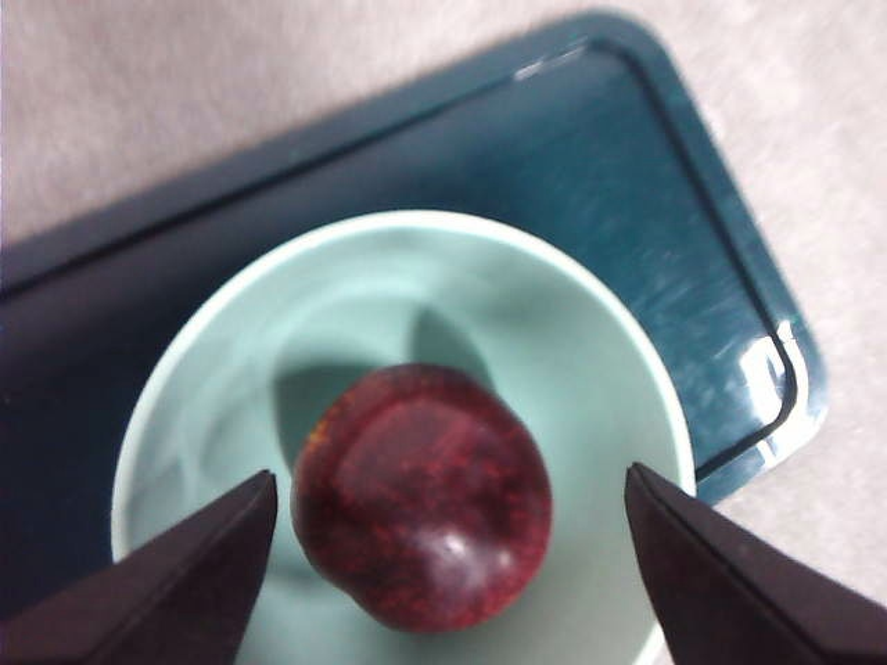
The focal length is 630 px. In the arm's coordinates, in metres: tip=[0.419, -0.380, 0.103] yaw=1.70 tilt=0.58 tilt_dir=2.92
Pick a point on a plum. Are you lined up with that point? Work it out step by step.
Plum: at (423, 517)
Where the gripper would land: (450, 482)
Offset right in the image: about -0.005 m
Offset up in the image: about -0.006 m
Image right, in the arm's axes = (cos(yaw), sin(yaw)) = (cos(1.70), sin(1.70)) = (-0.129, 0.992)
Image up, in the arm's axes = (-sin(yaw), cos(yaw)) = (-0.992, -0.129)
Move = offset right * image right + offset up * image up = -0.005 * (-0.129, 0.992) + (-0.006) * (-0.992, -0.129) = (0.007, -0.004) m
Target = tip + move = (0.419, -0.380) + (0.007, -0.004) = (0.426, -0.384) m
Length of the move = sqrt(0.007^2 + (-0.004)^2) = 0.008 m
Lined up (within 0.02 m)? 0.008 < 0.02, so yes
